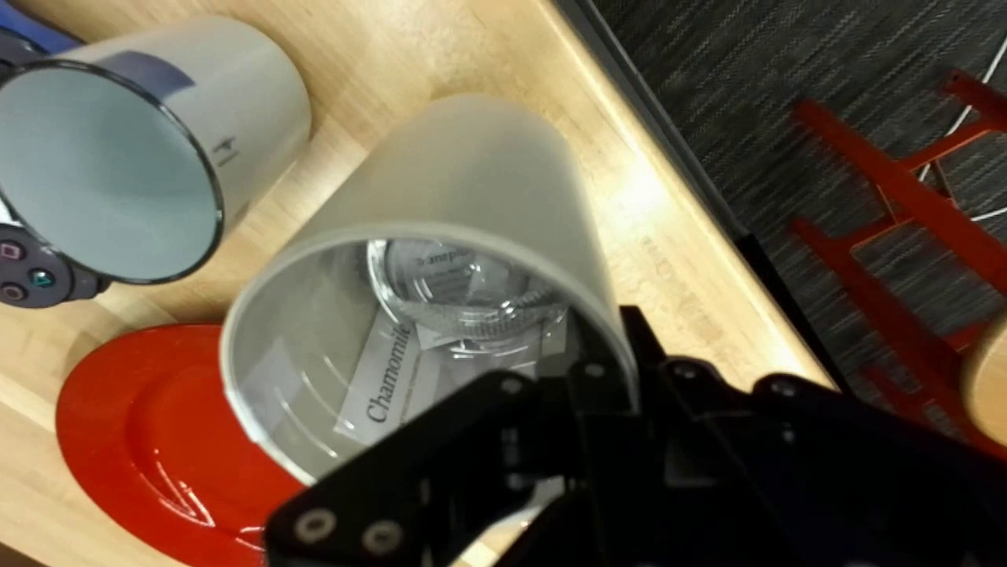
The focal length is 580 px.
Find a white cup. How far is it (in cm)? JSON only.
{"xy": [116, 207], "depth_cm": 21.2}
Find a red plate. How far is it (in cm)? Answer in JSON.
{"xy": [169, 467], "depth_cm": 39.9}
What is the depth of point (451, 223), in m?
0.12
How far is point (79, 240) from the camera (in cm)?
19.5
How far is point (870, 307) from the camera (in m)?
1.07
